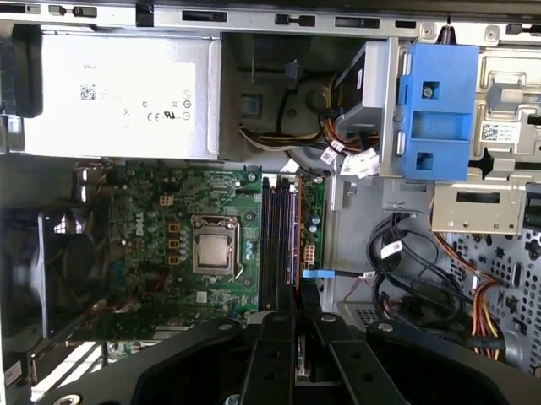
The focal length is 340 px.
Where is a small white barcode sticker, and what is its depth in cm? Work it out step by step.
Location: (395, 246)
Edges: (380, 254), (402, 243)
Apparent span = √((402 - 380)² + (254 - 243)²) = 25 px
True span ≈ 2.5 cm
Distance = focal length × true span / apparent span = 340 × 2.5 / 25 = 34.0 cm
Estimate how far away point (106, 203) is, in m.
0.314
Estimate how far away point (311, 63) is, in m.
0.319
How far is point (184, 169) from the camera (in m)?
0.363
